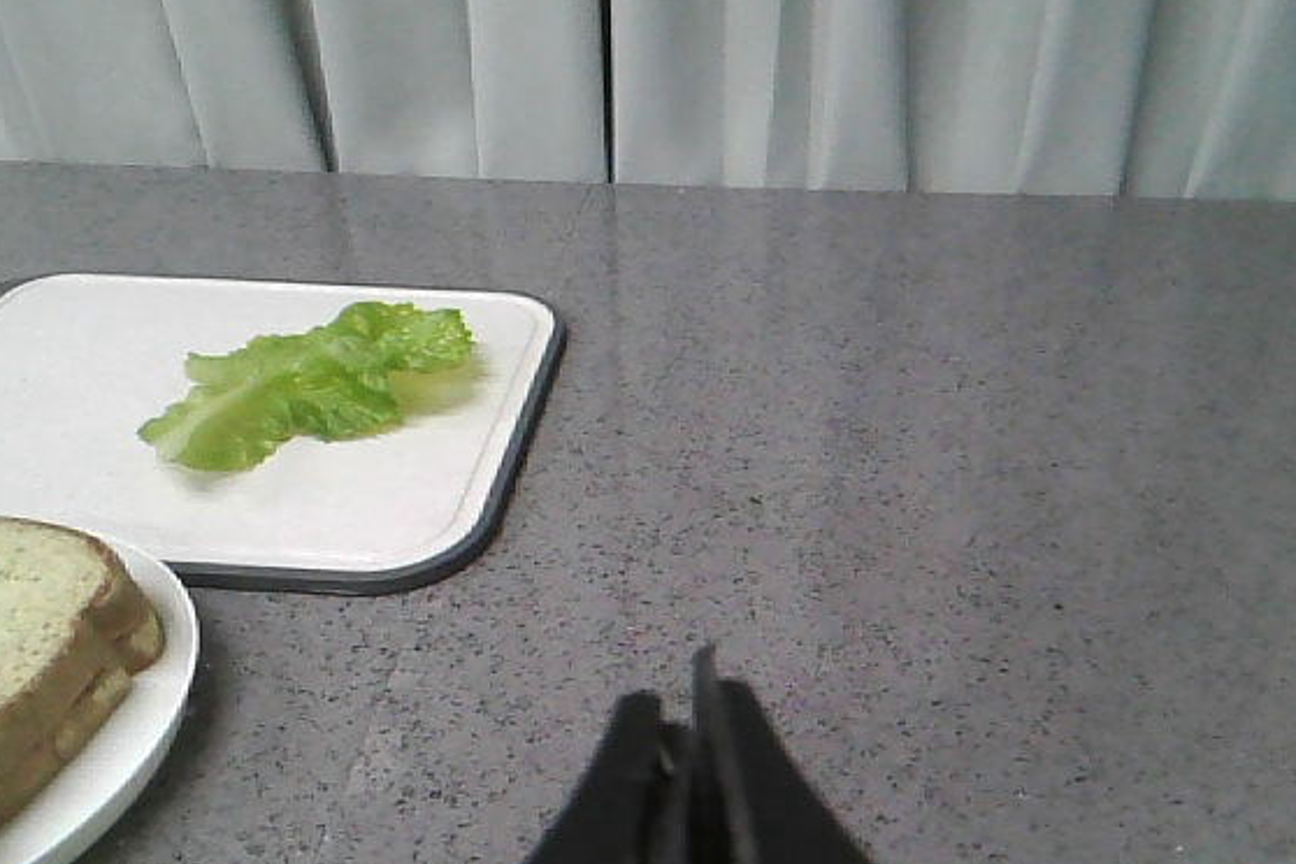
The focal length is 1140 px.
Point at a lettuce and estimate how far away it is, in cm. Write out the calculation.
Position in the image: (335, 379)
Endpoints: (142, 437), (470, 336)
Span in the image = √((470 − 142)² + (437 − 336)²) = 343 px
Actual span ≈ 14.9 cm
Depth = focal length × actual span ÷ span in the image = 1140 × 14.9 ÷ 343 = 49.5 cm
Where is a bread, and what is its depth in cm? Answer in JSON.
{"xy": [47, 628], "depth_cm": 36.0}
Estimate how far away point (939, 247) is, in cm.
70.1
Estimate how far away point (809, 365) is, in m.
0.579
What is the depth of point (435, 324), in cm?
55.0
